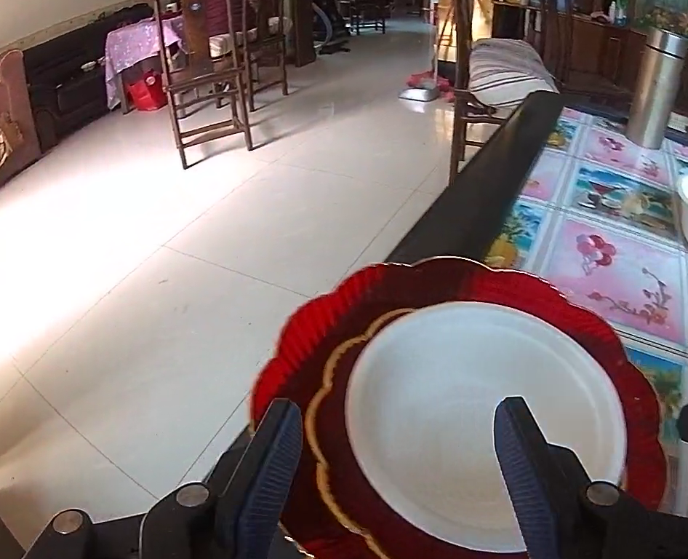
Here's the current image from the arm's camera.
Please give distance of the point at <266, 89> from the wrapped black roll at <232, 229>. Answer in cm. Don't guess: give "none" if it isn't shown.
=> none
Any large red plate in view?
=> Yes
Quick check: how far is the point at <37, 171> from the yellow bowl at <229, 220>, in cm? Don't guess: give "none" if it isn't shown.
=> none
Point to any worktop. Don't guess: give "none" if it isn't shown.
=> <652, 287>
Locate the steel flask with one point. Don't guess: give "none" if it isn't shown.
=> <656, 87>
